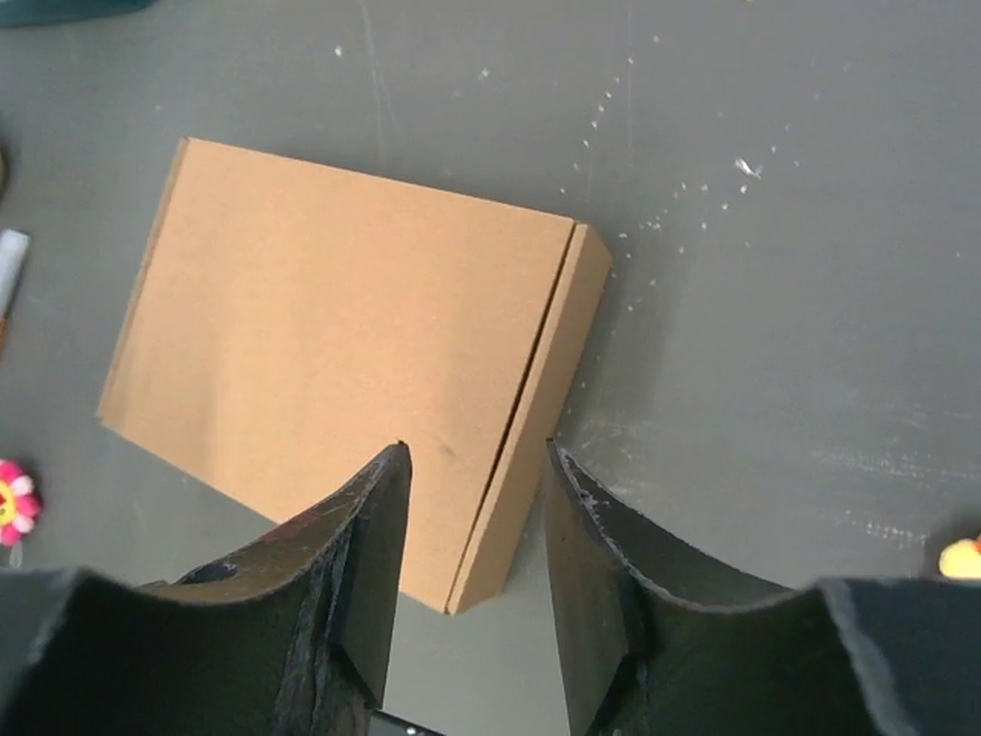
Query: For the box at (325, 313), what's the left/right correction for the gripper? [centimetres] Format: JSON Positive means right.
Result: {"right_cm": -7.9}
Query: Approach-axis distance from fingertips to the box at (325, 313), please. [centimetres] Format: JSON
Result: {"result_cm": 13.7}
